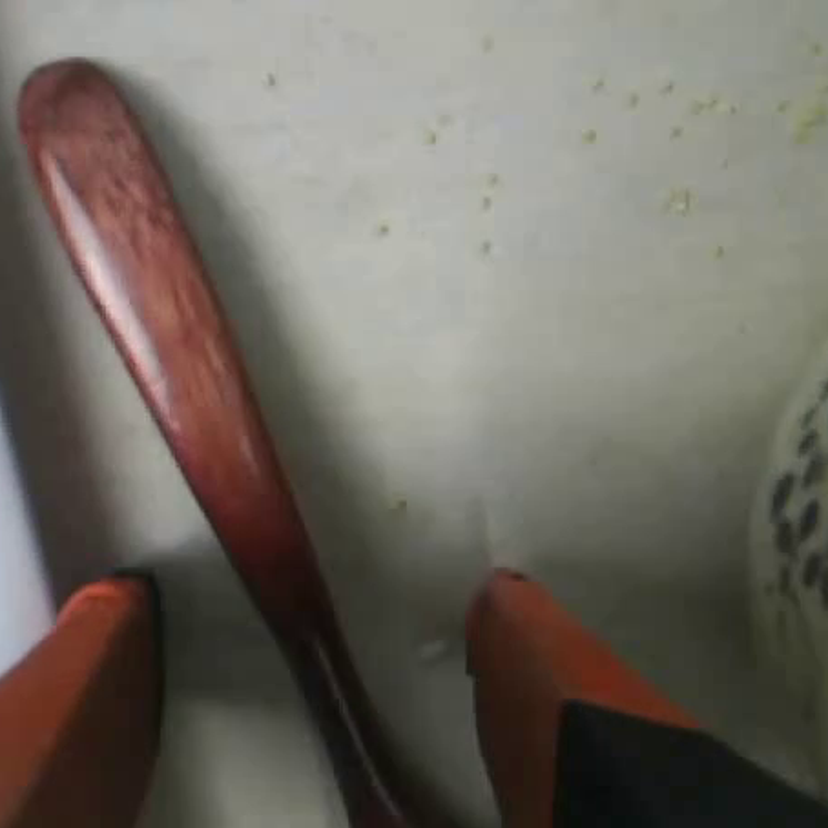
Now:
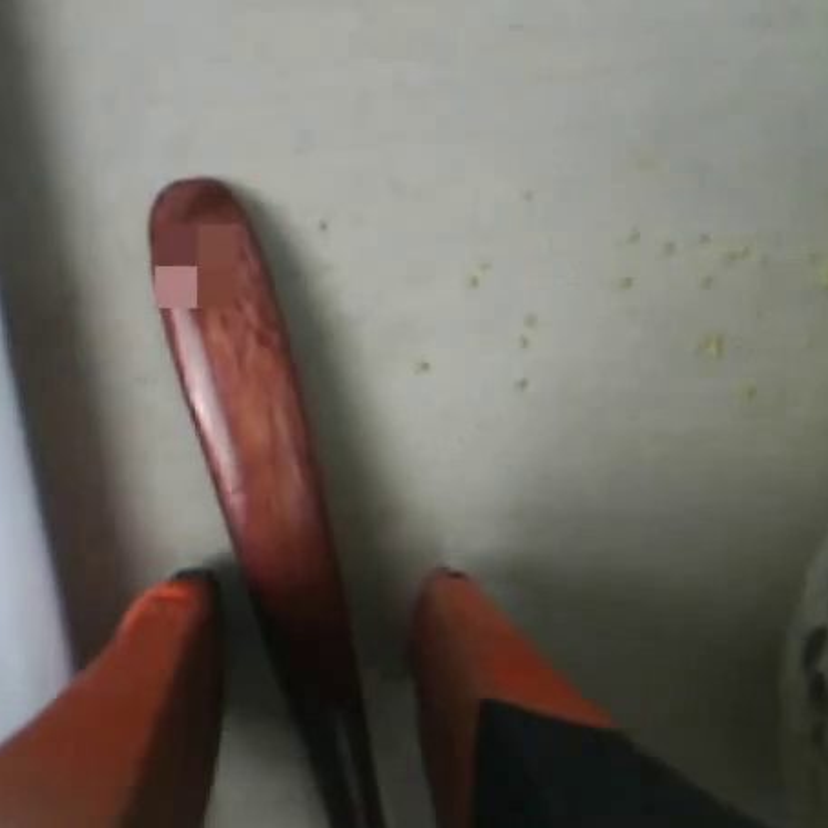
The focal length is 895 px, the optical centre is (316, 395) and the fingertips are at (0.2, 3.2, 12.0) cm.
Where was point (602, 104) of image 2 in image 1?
out of view
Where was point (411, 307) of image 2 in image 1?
[367, 167]
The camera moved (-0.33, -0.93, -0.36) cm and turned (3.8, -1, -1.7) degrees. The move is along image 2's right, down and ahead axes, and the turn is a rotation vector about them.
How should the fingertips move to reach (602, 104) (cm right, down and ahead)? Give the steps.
In image 1: out of view, so can't triangulate
Depth: about 11.7 cm
Right of the camera = (x - centre x) * depth / focal length = (602 - 316) * 11.7 / 895 = 3.7 cm
Down from the camera = (y - centre y) * depth / focal length = (104 - 395) * 11.7 / 895 = -3.8 cm
Offset = (right, down, depth) - fingertips = (3.7, -3.8, 11.7) - (0.2, 3.2, 12.0) = (3.5, -7.0, -0.3) cm
Between the fingers? no
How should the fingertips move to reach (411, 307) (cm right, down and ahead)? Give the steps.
In image 1: (367, 167)
Lens distortion: small
With the camera's turn undone = (367, 167) rotated by (-3.8, 1, 1.7) degrees = (388, 231)
Shift in y = 231 - 307 = -76 px
Pixels from centre = 231 - 395 = -164 px
Depth = (focal length * move down - pixels from centre * move ahead) / shift = (895 * (-0.93) - (-164) * (-0.36)) / (-76) = (-832.35 - 59.04) / (-76) = -891.39 / (-76) = 11.7 cm
Right of the camera = (x - centre x) * depth / focal length = (411 - 316) * 11.7 / 895 = 1.2 cm
Down from the camera = (y - centre y) * depth / focal length = (307 - 395) * 11.7 / 895 = -1.2 cm
Offset = (right, down, depth) - fingertips = (1.2, -1.2, 11.7) - (0.2, 3.2, 12.0) = (1.0, -4.4, -0.3) cm
Between the fingers? no
